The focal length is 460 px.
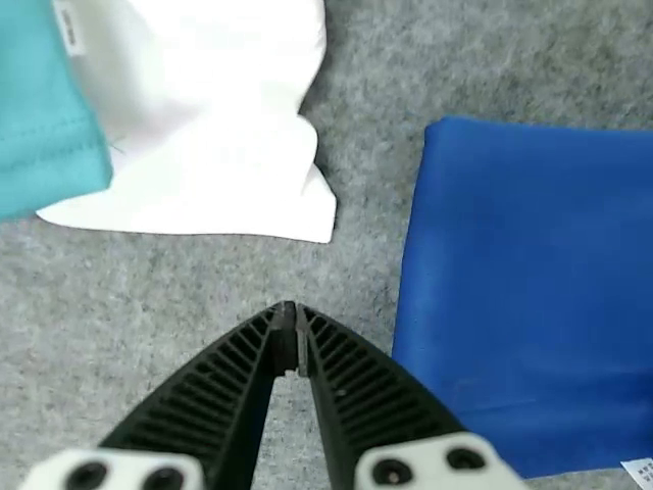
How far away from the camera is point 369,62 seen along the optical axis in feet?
0.497

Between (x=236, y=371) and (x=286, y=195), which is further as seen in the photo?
(x=286, y=195)

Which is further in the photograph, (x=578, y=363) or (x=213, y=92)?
(x=578, y=363)

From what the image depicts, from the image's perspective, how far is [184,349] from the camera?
0.204m

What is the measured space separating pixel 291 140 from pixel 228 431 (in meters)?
0.099

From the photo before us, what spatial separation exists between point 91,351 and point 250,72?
141 mm

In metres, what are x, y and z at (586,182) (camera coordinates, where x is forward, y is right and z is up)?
(0.163, 0.096, 0.020)

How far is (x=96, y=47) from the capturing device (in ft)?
0.440

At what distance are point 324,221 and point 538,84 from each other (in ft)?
0.279

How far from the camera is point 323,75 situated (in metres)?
0.153

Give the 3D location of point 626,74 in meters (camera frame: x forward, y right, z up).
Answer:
(0.152, 0.103, 0.054)

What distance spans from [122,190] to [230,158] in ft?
0.137

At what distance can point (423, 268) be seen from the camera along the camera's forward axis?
0.584ft

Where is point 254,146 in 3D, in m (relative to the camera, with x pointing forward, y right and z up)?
(0.159, -0.020, 0.032)

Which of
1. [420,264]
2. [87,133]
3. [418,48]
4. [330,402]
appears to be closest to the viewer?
[330,402]

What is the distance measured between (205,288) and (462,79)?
124 mm

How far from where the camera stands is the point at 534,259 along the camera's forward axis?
177 millimetres

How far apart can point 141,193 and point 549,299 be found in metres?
0.162

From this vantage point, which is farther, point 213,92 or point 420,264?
point 420,264

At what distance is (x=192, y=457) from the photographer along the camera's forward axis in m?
0.077

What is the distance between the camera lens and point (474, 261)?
0.176m

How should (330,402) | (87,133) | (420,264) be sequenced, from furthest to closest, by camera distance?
(420,264) → (87,133) → (330,402)

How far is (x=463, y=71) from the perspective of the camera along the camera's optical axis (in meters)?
0.153
